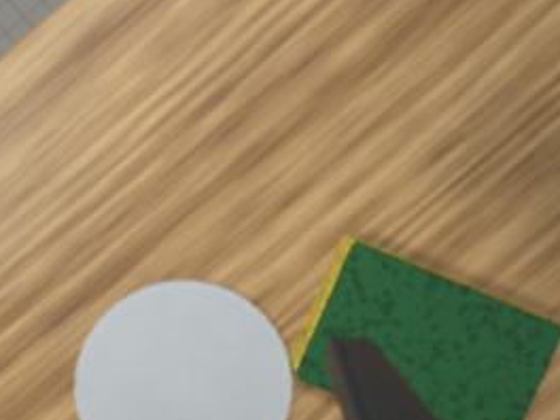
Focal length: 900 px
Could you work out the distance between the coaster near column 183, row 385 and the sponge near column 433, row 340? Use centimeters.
Estimated: 12 cm.

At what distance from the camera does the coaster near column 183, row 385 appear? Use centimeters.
43 cm from the camera.

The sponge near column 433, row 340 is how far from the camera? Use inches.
Estimated at 17 in.

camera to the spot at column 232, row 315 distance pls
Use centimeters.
It's about 43 cm away.

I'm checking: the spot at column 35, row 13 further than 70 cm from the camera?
yes

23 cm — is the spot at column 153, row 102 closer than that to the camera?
no

